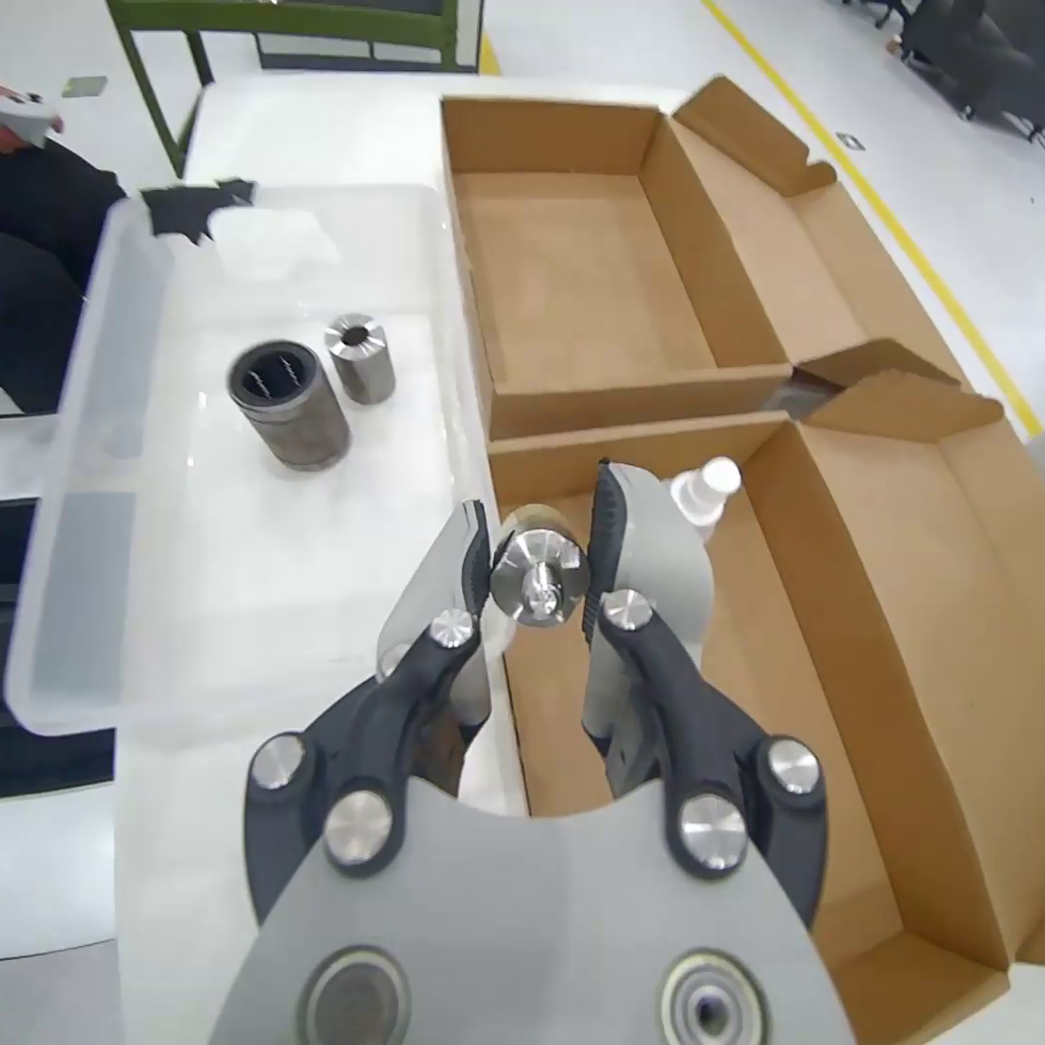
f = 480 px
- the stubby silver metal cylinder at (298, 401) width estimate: 5.1 centimetres
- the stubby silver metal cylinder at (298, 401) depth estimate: 25.9 centimetres
